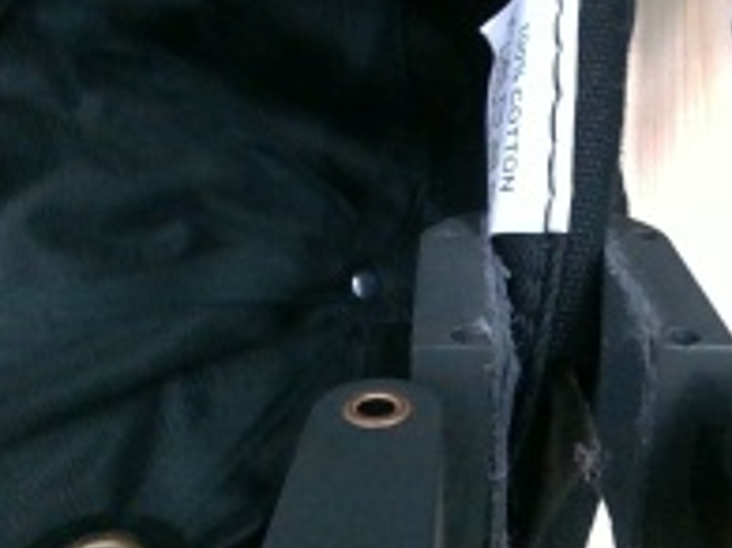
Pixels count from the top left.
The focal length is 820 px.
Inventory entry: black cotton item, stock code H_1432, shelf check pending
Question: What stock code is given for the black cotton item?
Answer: H_1432

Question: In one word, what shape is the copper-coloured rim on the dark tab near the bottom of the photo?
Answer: Round

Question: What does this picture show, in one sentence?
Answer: It shows a close-up of dark fabric with a white cotton care label sewn to its edge, with dark gripper jaws around the edge.

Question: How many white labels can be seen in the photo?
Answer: Just one

Question: what depth is the white label @ 531,99 at
I need it in inches. Digits only.
Answer: 3.8

